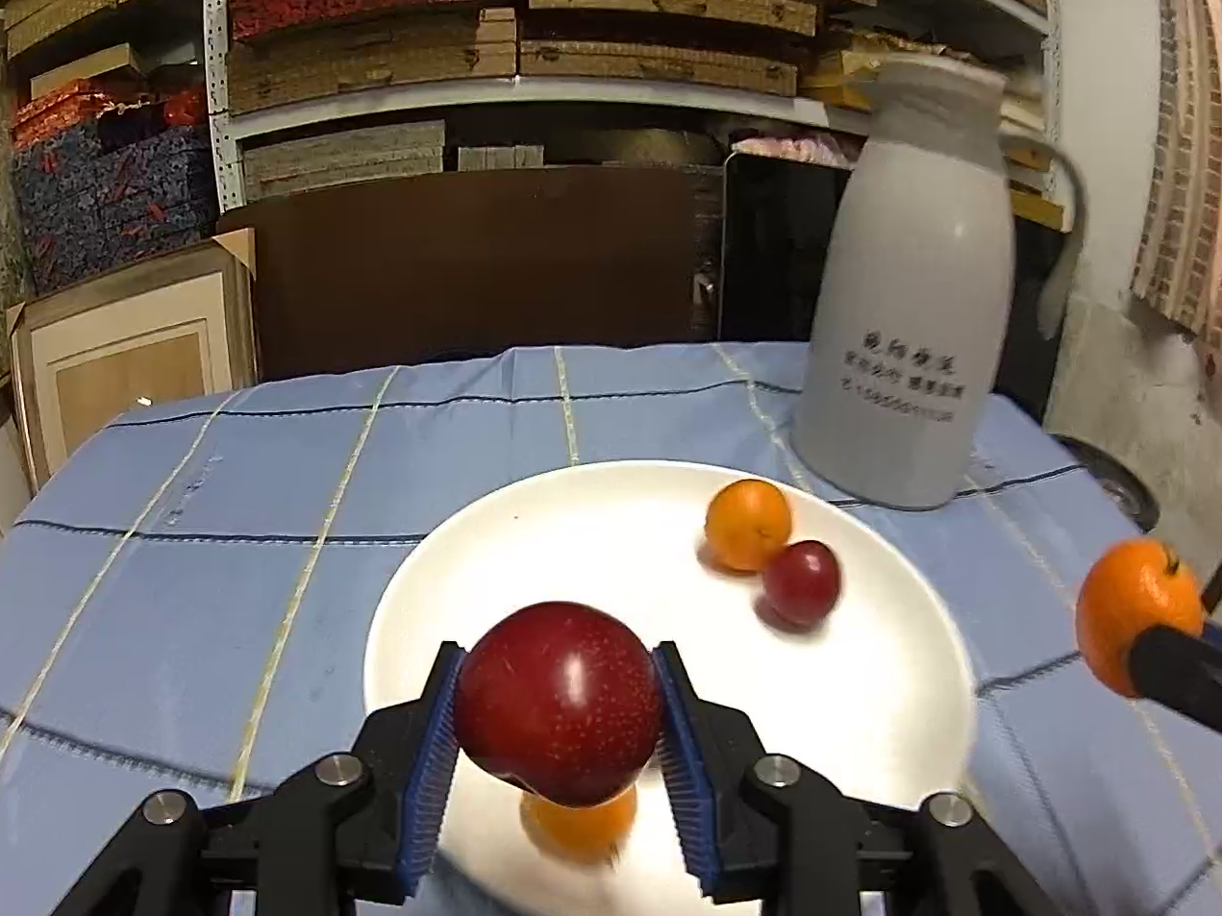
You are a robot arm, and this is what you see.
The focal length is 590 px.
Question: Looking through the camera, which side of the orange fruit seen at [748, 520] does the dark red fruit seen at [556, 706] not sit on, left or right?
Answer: right

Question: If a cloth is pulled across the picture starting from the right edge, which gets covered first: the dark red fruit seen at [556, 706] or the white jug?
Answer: the white jug

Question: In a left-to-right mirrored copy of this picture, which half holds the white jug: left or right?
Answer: left

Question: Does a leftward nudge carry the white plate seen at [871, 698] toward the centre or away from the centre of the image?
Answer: toward the centre

